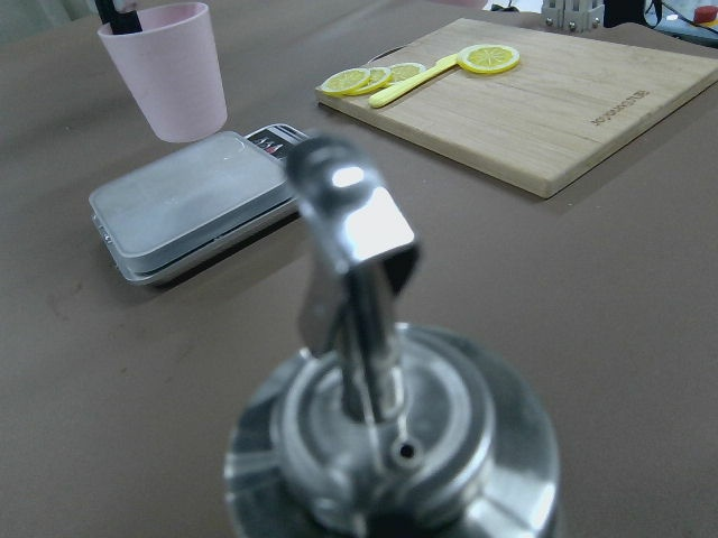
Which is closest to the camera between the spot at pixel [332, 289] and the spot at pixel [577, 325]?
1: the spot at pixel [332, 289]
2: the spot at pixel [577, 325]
1
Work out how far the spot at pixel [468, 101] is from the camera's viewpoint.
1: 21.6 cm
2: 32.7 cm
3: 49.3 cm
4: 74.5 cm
3
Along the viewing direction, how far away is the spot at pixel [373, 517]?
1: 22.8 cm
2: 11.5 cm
2
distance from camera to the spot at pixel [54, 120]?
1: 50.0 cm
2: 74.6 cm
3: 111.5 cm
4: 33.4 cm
2
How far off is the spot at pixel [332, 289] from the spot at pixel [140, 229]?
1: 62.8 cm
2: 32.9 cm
2
